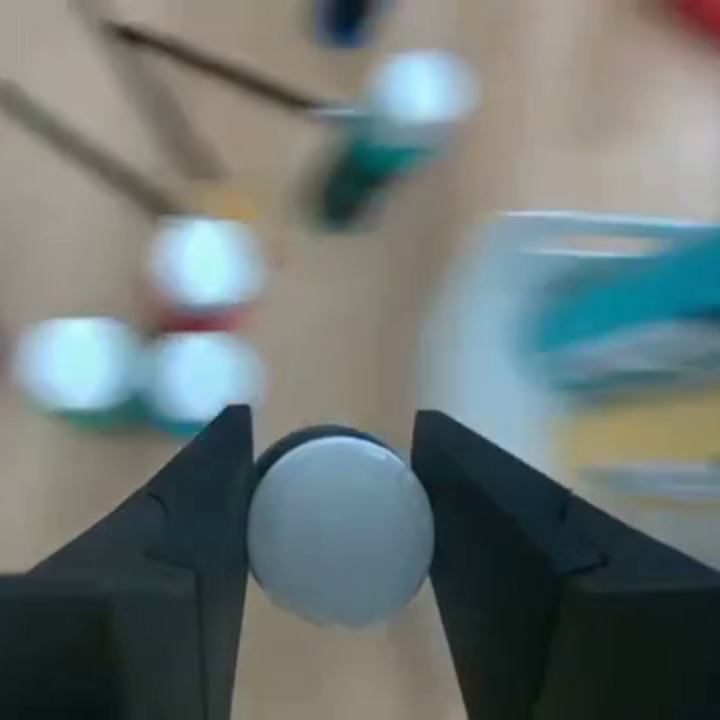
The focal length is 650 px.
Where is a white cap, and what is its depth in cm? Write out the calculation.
Pixel: (341, 511)
Edges: (341, 437), (341, 625)
Size in pixels = 625 − 437 = 188 px
True size ≈ 2.5 cm
Distance from the camera = focal length × true size ÷ size in pixels = 650 × 2.5 ÷ 188 = 8.6 cm
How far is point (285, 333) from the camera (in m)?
0.297
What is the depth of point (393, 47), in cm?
33.3
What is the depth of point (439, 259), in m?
0.319
